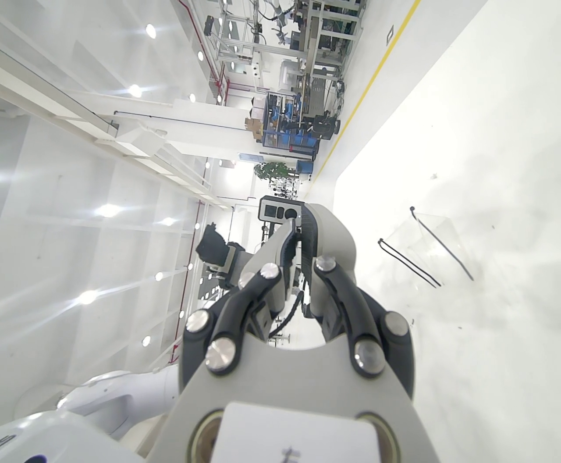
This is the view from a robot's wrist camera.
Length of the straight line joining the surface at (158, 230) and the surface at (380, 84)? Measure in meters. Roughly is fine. 6.06 m
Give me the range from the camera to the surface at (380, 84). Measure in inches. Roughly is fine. 83 in
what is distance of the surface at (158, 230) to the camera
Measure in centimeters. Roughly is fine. 541 cm
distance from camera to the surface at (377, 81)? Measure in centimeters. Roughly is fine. 220 cm
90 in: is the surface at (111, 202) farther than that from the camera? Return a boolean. True
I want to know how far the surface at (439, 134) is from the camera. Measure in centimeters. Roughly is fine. 27 cm
